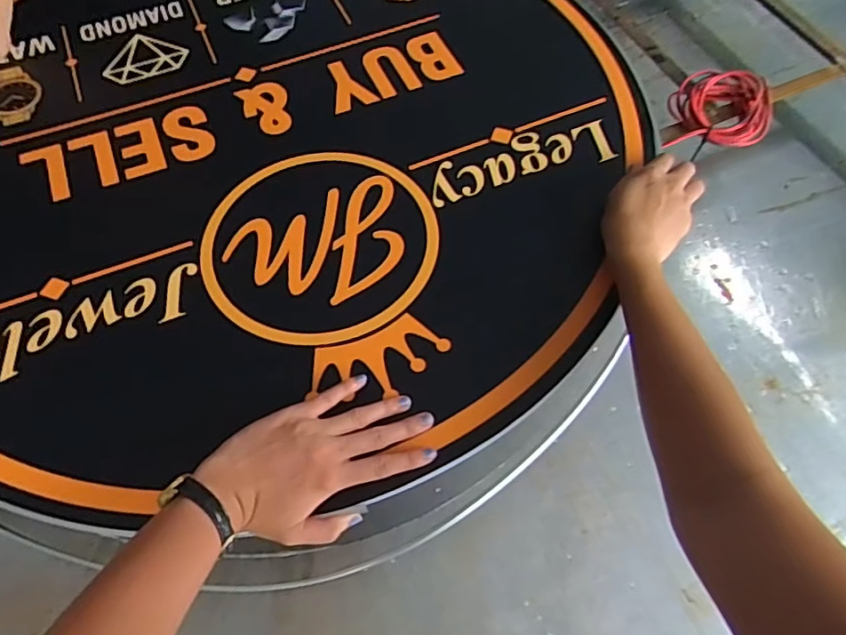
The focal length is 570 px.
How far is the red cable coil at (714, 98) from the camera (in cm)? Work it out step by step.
Edge pixels: (667, 107), (772, 107)
Actual size ≈ 14.2 cm
Size in pixels = 772 - 667 = 105 px
Depth = focal length * actual size / size in pixels = 570 * 14.2 / 105 = 77.1 cm
